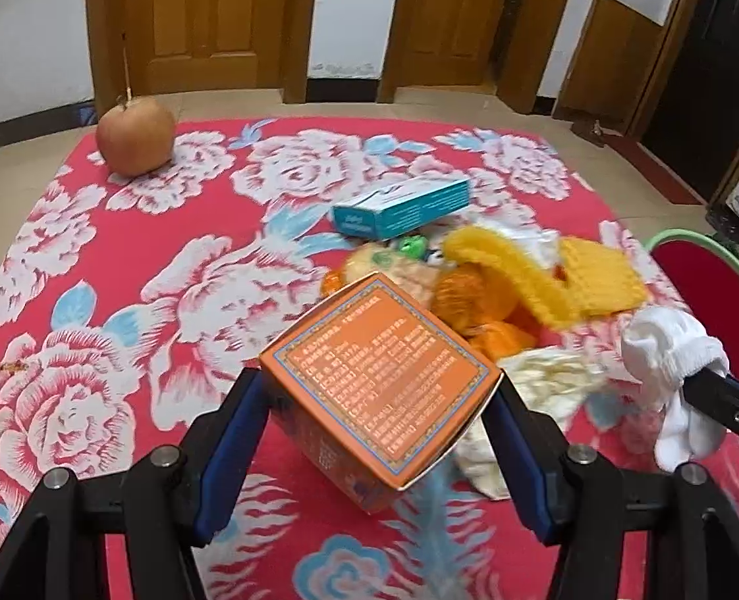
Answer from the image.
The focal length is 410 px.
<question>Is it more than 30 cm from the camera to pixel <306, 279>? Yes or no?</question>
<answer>No.</answer>
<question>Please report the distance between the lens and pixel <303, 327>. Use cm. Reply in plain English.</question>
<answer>Pixel <303, 327> has a depth from the camera of 10.1 cm.</answer>
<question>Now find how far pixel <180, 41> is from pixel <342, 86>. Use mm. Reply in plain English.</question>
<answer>distance from pixel <342, 86> to pixel <180, 41> is roughly 834 mm</answer>
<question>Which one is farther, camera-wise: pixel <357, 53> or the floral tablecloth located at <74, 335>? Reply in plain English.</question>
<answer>Between pixel <357, 53> and the floral tablecloth located at <74, 335>, the more distant from the lens is pixel <357, 53>.</answer>
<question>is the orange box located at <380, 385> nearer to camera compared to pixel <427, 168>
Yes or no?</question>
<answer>Yes.</answer>
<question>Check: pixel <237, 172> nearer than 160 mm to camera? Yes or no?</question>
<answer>No.</answer>
